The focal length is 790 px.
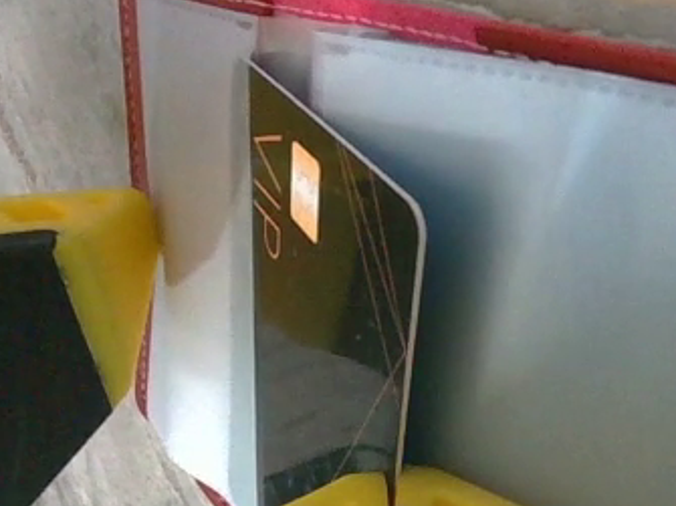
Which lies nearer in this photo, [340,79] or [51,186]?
[340,79]

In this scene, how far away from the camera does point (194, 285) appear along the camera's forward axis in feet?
0.512

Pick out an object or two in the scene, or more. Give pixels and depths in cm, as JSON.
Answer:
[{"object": "black credit card", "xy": [329, 305], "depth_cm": 10.8}]

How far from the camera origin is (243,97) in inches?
5.11

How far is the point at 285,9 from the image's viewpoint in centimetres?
11.8

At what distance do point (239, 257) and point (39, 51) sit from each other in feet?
0.457

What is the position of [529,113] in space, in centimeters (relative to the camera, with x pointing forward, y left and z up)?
(8.1, -2.0, 1.5)

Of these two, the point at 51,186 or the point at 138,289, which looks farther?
the point at 51,186

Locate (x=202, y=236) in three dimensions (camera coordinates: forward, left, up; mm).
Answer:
(150, 25, 3)

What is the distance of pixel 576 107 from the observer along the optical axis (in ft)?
0.251

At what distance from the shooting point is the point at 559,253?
0.081 metres

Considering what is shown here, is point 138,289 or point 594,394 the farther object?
point 138,289

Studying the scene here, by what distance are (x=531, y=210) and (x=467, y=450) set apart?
0.032 meters

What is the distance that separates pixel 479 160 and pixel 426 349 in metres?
0.026

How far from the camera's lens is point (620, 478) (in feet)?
0.261

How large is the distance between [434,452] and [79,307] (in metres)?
0.065

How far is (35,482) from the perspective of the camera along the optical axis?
13.6cm

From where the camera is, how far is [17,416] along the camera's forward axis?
0.425ft
